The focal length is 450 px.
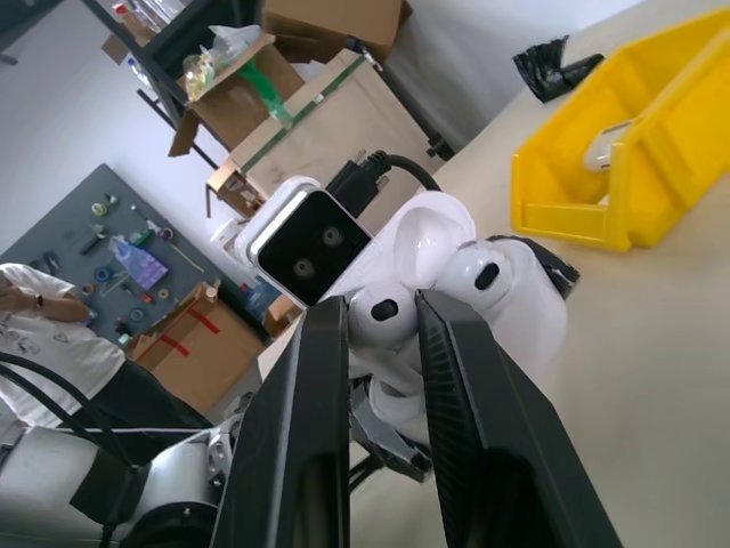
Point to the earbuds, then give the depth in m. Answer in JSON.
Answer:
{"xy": [381, 317], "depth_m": 0.098}

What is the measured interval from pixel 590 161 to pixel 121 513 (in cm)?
43.4

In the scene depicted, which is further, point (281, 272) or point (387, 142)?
point (387, 142)

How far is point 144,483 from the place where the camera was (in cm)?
29.2

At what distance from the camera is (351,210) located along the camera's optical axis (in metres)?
0.210

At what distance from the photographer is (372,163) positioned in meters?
0.214

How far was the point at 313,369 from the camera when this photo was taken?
69 millimetres

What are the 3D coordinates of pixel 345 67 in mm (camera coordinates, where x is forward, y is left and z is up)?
(977, 30, 448)

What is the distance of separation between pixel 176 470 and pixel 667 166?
387mm

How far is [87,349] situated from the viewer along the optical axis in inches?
51.22

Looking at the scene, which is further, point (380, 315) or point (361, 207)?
point (361, 207)

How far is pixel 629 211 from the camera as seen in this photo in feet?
0.976

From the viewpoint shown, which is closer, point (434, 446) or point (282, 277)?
point (434, 446)

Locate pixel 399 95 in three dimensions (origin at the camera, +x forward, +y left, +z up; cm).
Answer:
(101.8, -9.3, 40.4)

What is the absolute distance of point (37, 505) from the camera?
251 millimetres

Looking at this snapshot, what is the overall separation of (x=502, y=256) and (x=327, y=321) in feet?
0.165

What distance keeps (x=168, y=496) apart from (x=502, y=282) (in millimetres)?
268

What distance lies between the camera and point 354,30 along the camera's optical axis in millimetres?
956
